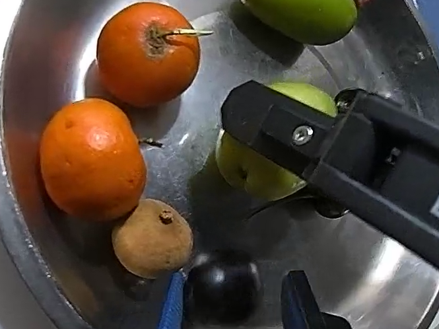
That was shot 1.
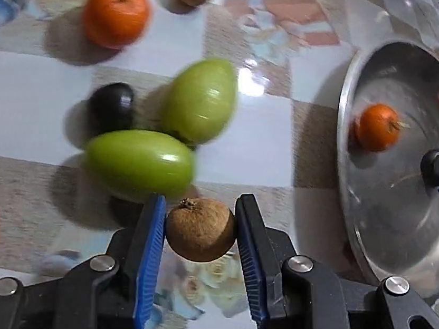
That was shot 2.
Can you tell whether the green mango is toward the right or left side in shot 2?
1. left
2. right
1

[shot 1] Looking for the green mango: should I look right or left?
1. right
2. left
1

